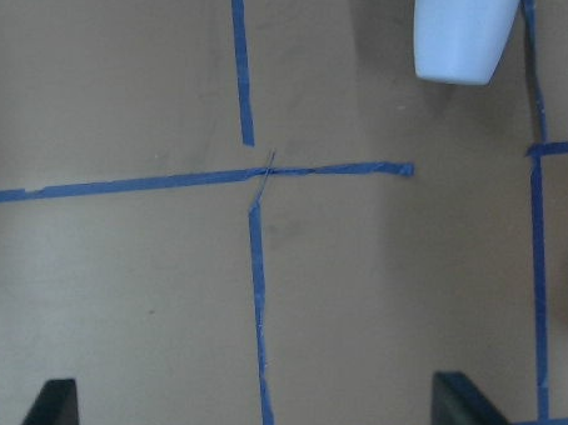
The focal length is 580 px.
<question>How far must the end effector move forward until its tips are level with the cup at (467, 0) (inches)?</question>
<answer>11.1 inches</answer>
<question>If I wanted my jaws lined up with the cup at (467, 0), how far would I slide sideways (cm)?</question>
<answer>right: 17.6 centimeters</answer>
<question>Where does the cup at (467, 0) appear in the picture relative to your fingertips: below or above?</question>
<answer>above</answer>
